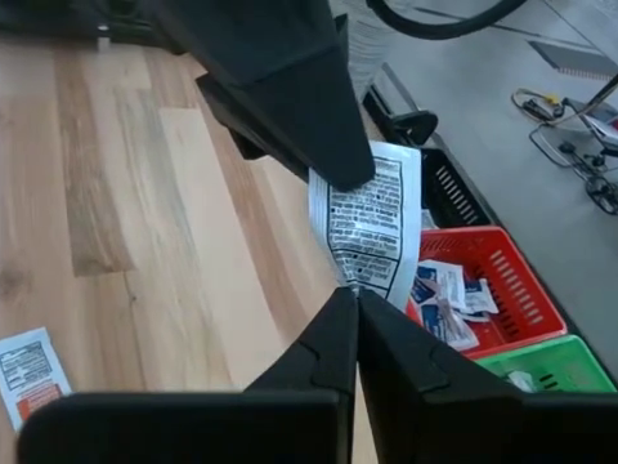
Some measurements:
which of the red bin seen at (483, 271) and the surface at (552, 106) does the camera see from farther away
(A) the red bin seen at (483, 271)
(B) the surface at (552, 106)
B

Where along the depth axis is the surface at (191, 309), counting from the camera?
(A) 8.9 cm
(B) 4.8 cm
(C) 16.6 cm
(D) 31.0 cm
D

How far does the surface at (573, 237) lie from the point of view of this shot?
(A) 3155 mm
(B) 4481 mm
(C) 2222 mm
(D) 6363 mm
C

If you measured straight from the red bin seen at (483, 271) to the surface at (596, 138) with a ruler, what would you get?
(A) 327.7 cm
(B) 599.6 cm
A

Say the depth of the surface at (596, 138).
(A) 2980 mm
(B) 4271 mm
A

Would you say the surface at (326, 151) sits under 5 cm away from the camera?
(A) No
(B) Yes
A

